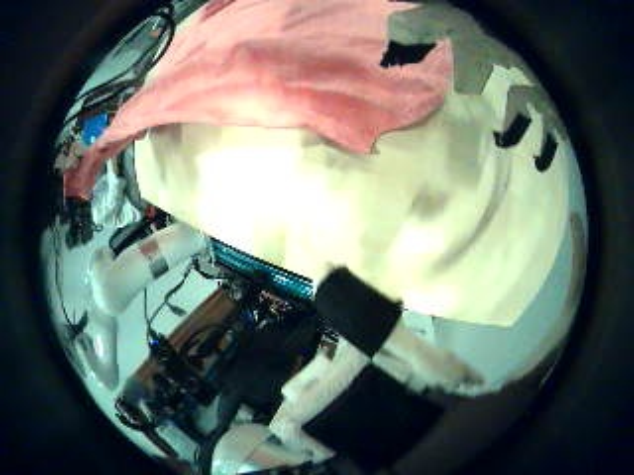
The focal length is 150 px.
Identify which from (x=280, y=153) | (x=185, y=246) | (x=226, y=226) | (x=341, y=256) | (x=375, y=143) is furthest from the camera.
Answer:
(x=185, y=246)

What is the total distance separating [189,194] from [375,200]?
0.32 meters

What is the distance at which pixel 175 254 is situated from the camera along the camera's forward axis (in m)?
0.26

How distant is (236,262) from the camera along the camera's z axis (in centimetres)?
34.4

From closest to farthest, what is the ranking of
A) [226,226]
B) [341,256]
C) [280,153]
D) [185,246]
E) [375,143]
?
[375,143], [280,153], [341,256], [226,226], [185,246]

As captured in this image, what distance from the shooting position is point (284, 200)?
6.66 inches

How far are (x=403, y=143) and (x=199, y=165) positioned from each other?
0.917 feet

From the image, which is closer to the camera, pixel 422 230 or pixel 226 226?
pixel 422 230

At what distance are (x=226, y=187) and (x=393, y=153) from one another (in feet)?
0.69

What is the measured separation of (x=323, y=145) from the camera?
5.08 inches

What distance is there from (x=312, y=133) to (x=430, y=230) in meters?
0.15

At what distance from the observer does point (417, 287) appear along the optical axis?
0.513 feet

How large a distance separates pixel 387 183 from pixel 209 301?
1.84 metres

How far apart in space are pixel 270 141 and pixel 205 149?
0.12 metres

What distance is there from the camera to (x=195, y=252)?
12.37 inches

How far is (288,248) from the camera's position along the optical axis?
0.650 feet

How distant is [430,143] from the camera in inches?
3.73

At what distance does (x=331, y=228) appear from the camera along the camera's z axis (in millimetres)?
164

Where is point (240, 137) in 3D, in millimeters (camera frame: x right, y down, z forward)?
(-87, -117, 152)

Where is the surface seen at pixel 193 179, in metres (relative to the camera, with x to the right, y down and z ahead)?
(-0.209, -0.096, 0.210)

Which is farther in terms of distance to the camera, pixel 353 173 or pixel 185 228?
pixel 185 228

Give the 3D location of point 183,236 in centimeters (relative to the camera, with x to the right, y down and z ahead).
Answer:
(-30.6, 0.8, 28.6)

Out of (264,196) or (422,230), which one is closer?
(422,230)
